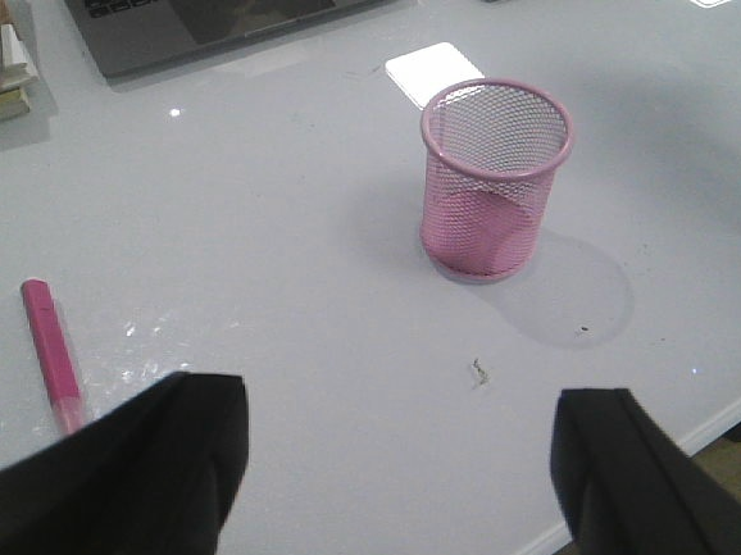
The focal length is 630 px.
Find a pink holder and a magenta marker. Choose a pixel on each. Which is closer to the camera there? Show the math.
Pink holder: at (499, 137), depth: about 41.1 cm
Magenta marker: at (54, 359), depth: about 36.5 cm
Comparison: 36.5 < 41.1
Closer: magenta marker
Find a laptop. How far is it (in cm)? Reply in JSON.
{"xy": [131, 35], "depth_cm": 56.1}
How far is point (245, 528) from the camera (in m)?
0.323
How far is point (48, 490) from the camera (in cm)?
7.3
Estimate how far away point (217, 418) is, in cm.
9.6
